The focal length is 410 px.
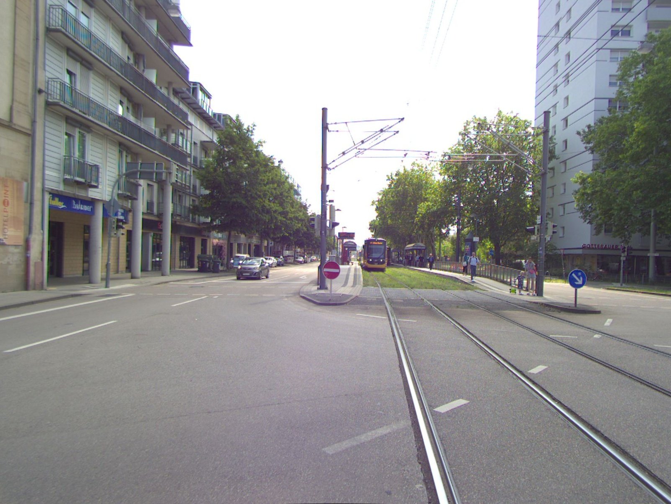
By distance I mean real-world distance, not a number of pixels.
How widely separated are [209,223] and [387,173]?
133 feet

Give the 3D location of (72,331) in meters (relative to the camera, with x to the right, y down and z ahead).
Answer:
(-5.43, 1.56, 8.54)

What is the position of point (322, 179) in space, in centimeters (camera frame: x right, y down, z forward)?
(-59, -316, 1870)

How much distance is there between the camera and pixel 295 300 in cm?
1375

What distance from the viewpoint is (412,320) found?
982cm

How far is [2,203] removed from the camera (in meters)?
14.4

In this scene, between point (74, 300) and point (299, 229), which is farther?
point (299, 229)

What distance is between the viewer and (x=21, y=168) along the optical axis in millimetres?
15081

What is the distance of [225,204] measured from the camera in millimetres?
35936

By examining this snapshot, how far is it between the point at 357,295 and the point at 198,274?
1766 cm

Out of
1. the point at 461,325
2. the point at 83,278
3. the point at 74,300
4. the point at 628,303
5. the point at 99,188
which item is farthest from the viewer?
the point at 83,278

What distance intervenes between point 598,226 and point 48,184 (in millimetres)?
47494

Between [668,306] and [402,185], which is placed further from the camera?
[402,185]

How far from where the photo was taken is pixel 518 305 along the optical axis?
44.4ft

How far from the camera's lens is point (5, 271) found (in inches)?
573

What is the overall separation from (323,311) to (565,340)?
5.96m

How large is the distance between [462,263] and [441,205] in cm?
2957

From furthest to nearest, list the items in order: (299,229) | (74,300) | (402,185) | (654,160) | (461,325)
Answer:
(402,185)
(299,229)
(654,160)
(74,300)
(461,325)

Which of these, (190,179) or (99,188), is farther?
(190,179)

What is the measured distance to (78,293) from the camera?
15.6 m

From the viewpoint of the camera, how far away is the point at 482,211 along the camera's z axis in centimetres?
5512

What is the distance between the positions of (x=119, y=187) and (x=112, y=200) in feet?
12.3

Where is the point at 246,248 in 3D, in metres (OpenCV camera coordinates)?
(-13.70, -0.61, 63.87)
